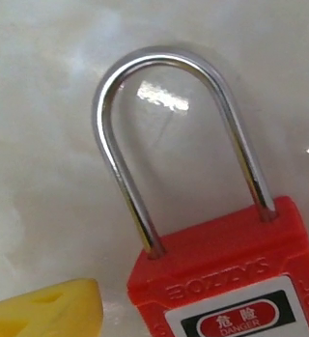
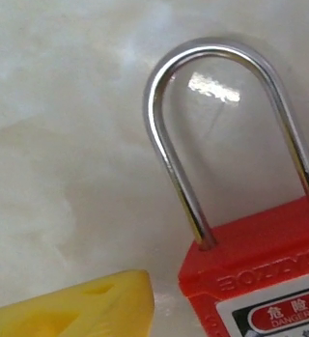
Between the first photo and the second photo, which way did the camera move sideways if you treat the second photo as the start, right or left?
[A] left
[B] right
B
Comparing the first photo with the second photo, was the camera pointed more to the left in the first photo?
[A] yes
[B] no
B
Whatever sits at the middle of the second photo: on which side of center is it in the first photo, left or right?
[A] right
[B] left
B
